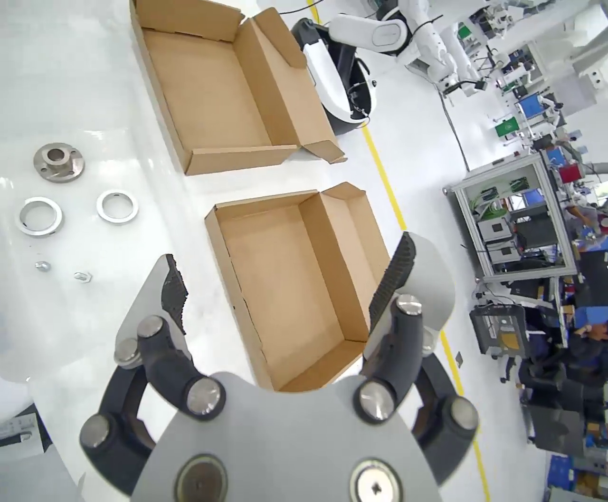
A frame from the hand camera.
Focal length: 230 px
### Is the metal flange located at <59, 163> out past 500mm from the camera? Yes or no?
no

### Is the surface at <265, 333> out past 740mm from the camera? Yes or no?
no

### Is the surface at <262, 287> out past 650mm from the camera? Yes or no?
no

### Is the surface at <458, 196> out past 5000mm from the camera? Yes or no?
no

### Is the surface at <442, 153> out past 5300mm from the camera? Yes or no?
no

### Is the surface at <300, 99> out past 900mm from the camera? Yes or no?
no

